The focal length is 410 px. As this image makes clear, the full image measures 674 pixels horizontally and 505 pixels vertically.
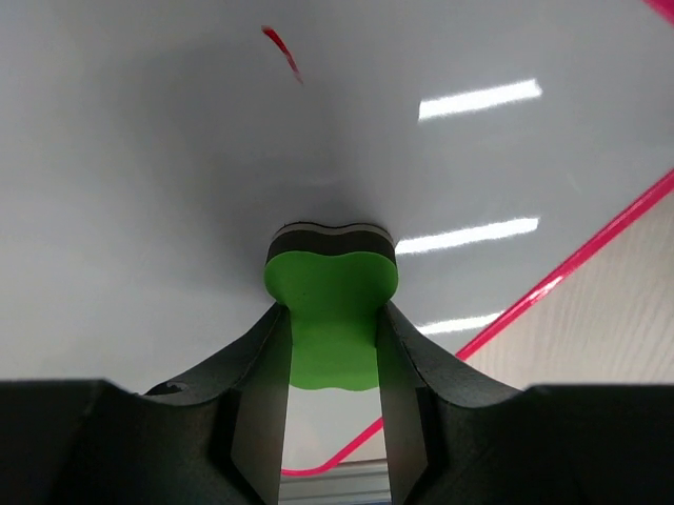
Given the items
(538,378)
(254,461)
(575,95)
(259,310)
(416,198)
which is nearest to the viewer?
(254,461)

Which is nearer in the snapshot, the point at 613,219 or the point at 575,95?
the point at 575,95

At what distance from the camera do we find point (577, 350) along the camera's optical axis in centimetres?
19.0

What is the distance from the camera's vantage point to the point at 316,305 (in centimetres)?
14.1

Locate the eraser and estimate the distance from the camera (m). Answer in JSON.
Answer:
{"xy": [332, 276], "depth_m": 0.133}

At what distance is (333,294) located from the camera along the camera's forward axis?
5.42 inches

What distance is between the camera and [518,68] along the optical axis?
105 millimetres

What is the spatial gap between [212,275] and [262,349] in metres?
0.072

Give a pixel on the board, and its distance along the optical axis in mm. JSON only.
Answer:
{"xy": [159, 158], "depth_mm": 126}

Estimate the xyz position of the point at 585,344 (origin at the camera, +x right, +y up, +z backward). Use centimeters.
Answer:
(11.2, -3.9, -18.7)

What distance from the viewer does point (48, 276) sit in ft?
0.537

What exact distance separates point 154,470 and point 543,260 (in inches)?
5.58

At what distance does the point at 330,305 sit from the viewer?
14.0cm

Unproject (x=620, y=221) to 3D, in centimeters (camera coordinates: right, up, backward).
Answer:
(9.4, 1.3, -13.6)

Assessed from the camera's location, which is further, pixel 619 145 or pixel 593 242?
pixel 593 242

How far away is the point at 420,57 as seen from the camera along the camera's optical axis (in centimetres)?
10.4

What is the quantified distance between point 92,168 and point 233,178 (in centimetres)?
4.6

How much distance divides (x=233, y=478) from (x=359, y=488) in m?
0.253

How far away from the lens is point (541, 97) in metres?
0.110
